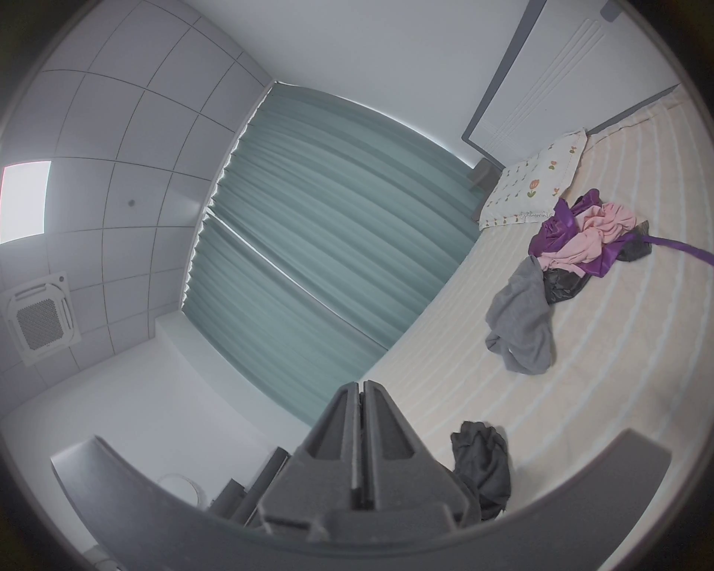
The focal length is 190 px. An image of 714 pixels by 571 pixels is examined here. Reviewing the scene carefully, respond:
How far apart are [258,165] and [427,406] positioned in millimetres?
2290

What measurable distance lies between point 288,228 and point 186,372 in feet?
7.445

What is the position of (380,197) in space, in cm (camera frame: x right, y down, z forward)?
(20.0, -71.4, 147.9)

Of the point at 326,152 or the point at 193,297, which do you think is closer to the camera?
the point at 326,152

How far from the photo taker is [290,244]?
171.6 cm

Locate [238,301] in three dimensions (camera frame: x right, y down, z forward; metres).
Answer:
(-1.346, 0.175, 1.990)

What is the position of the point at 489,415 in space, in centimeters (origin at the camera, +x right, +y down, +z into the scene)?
(29.2, 28.3, 32.2)

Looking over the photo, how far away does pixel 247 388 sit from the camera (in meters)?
2.132

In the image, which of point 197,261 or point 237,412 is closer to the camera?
point 237,412

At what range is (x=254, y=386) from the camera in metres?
2.222

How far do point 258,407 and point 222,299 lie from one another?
4.663 ft

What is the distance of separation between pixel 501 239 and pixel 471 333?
51.2cm

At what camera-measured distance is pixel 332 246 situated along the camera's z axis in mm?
1640

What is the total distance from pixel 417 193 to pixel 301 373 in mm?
2121

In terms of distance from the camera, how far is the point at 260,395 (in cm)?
216.5

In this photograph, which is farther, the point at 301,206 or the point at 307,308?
the point at 307,308

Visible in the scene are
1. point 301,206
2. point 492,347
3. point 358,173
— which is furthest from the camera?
point 301,206

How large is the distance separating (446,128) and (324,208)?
1140 millimetres

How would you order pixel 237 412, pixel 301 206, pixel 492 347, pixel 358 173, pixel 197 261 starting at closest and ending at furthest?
pixel 492 347 → pixel 358 173 → pixel 301 206 → pixel 237 412 → pixel 197 261

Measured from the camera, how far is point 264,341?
2.021 metres

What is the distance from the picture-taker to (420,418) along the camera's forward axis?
52.2 centimetres

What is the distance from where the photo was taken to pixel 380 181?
1450 mm

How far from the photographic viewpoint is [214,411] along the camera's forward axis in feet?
5.691
